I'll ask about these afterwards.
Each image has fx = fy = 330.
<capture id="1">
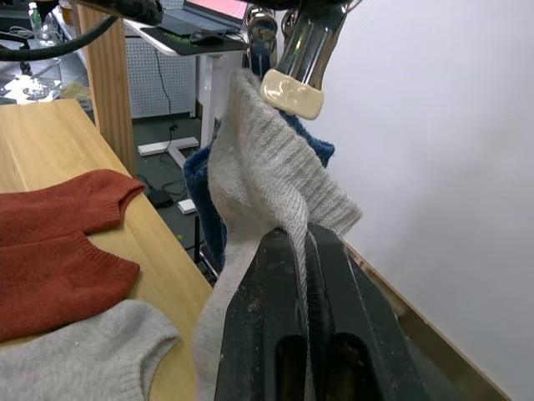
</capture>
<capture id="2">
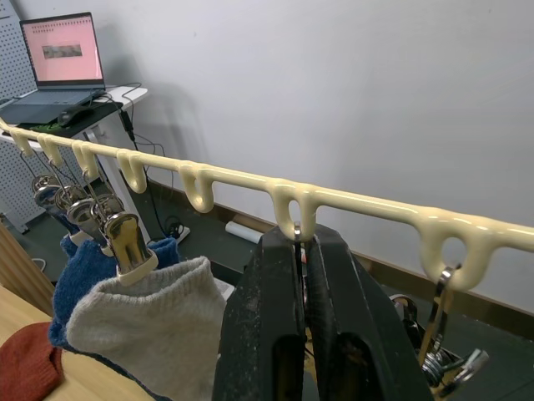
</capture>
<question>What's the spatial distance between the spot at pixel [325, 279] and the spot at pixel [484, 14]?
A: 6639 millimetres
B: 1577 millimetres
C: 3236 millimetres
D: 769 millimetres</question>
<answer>D</answer>
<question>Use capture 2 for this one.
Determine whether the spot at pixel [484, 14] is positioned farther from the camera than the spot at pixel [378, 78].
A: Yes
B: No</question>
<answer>B</answer>
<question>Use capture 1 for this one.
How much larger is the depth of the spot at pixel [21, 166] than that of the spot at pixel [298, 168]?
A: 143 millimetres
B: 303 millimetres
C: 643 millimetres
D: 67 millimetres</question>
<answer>B</answer>
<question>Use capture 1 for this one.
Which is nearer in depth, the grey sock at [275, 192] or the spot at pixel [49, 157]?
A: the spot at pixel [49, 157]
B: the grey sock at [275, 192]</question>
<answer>B</answer>
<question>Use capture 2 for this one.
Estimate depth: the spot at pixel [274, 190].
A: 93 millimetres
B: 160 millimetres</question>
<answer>A</answer>
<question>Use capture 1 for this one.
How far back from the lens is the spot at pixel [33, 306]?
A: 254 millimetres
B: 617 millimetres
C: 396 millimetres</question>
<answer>A</answer>
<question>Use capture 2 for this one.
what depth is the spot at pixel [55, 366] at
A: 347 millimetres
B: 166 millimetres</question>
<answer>A</answer>
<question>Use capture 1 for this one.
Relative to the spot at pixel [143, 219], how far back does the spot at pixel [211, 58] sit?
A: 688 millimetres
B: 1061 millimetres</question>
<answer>A</answer>
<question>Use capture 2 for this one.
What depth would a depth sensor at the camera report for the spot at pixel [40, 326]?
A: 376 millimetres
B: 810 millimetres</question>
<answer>A</answer>
